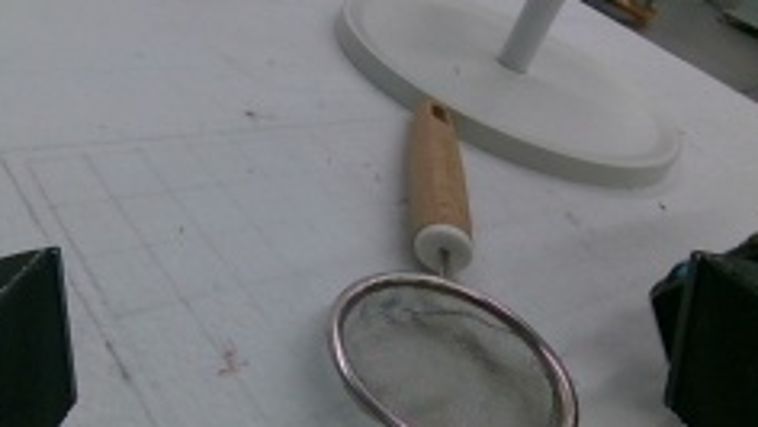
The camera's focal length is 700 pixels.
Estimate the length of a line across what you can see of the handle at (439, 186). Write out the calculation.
True span ~ 1.9 cm
Edges: (413, 189), (464, 185)
Apparent span = sqrt((464 - 413)**2 + (189 - 185)**2) = 51 px
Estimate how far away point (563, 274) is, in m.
0.263
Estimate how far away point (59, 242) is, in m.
0.192
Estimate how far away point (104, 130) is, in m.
0.245
